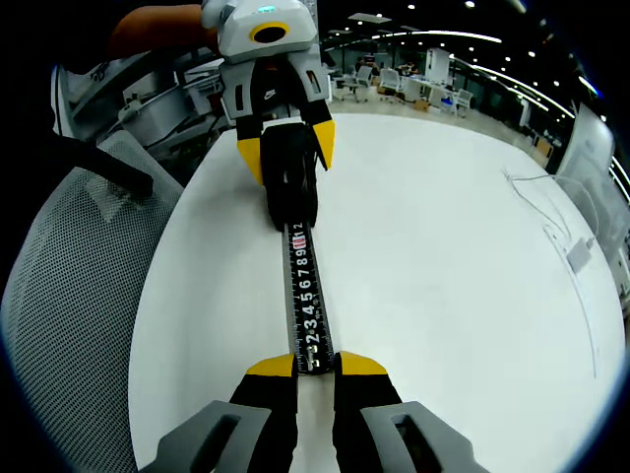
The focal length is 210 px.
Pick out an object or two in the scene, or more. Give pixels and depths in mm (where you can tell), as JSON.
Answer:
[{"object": "mesh office chair", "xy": [69, 286]}, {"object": "black tape measure case", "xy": [292, 182], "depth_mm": 166}]

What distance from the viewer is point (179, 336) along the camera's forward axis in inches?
5.00

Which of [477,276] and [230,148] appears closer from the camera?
[477,276]

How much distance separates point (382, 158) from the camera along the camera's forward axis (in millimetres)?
277

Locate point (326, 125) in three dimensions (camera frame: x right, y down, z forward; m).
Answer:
(0.008, -0.115, 0.167)

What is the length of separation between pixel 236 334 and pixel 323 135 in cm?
18.1

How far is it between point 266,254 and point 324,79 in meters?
0.166

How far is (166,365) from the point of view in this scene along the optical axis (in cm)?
11.1

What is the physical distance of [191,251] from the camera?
17.9 cm

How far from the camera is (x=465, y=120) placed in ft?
8.248

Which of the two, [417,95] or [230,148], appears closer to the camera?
[230,148]

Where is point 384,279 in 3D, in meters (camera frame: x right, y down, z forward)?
(0.052, 0.023, 0.157)

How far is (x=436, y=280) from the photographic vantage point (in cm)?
15.3

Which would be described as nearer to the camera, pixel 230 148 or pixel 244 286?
pixel 244 286

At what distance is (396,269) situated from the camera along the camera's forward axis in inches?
6.36

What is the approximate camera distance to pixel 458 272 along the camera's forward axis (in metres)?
0.157

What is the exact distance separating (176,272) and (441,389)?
239 mm

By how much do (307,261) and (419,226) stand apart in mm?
120
